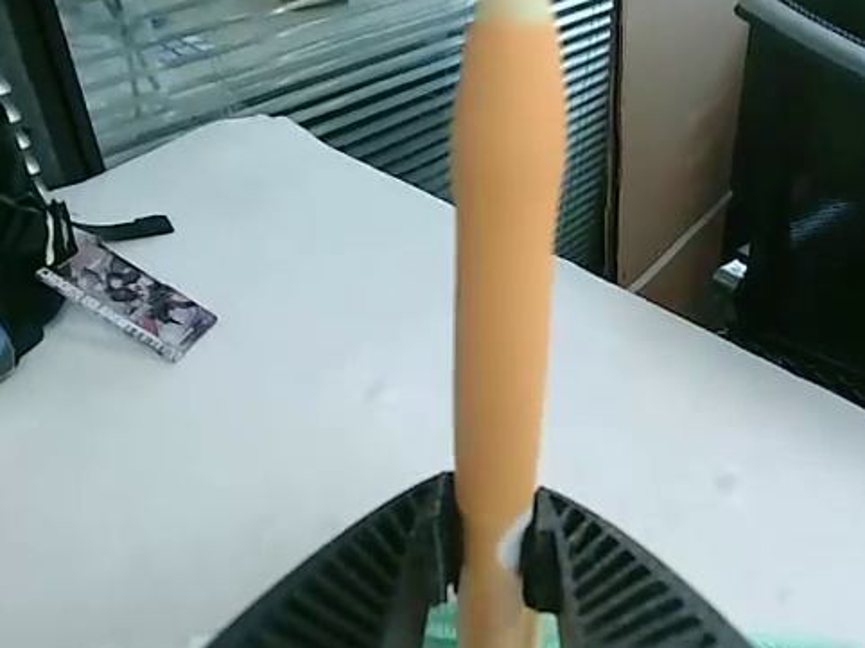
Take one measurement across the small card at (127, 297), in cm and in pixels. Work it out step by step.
Real span: about 9.8 cm
Endpoints: (68, 259), (196, 342)
Apparent span = sqrt((196 - 68)^2 + (342 - 259)^2) = 153 px
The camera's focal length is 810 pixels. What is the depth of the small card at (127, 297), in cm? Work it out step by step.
Depth = focal length * real span / apparent span = 810 * 9.8 / 153 = 51.9 cm
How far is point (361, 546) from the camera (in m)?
0.11
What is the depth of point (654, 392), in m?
0.56
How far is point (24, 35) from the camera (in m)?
0.63
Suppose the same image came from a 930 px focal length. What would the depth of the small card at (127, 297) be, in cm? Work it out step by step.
Depth = focal length * real span / apparent span = 930 * 9.8 / 153 = 59.6 cm
